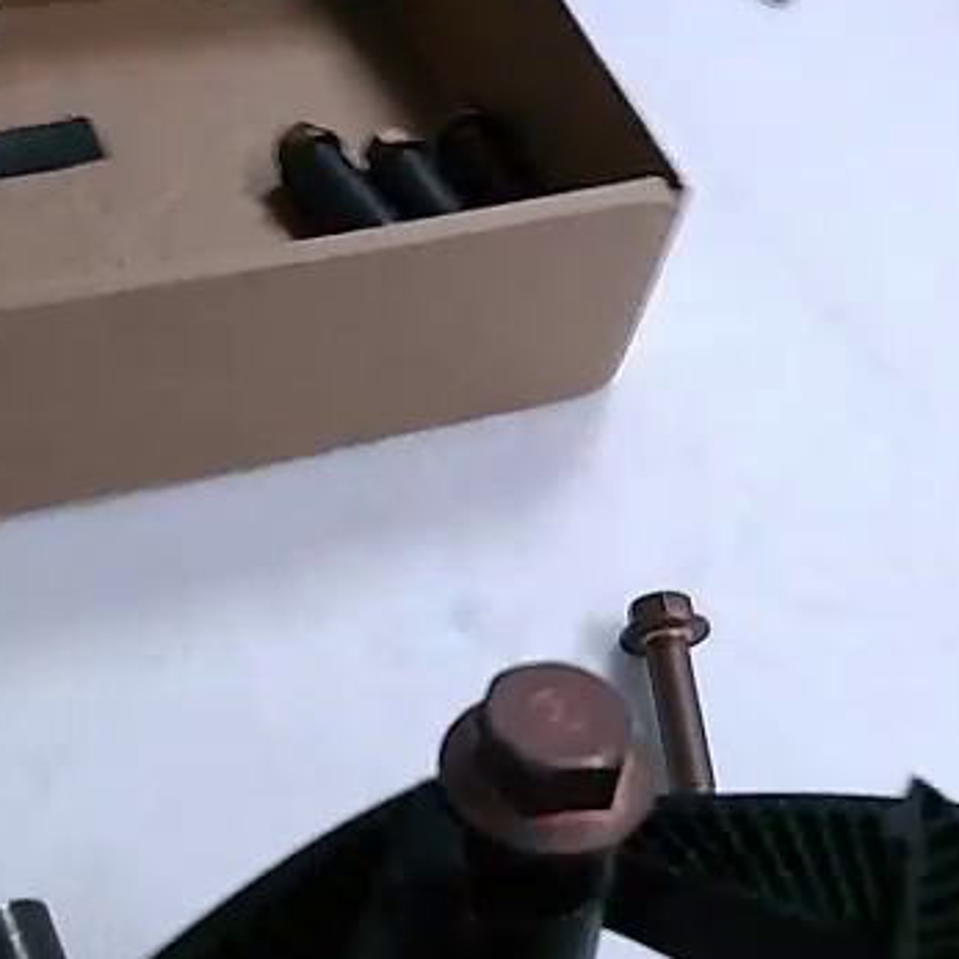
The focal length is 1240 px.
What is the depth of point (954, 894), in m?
0.11
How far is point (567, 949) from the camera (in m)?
0.12
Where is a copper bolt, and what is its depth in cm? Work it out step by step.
Location: (545, 769)
Opposite edges: (547, 664), (547, 852)
Apparent size = 852 - 664 = 188 px
Physical size ≈ 1.7 cm
Depth = focal length · physical size / apparent size = 1240 · 1.7 / 188 = 11.2 cm
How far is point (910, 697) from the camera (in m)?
0.29
